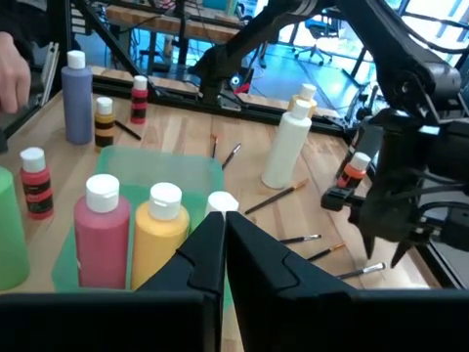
Question: A tight bounding box around the small white-capped purple bottle at x=75, y=72 must grow to also include the yellow bottle at x=307, y=92. Which side edge has to be pushed outward, the right or left one?
Answer: Right.

Question: Splitting the photo down the middle, which half would be wrong to throw away if the small white-capped purple bottle at x=75, y=72 is needed, left or right?
Answer: Left.

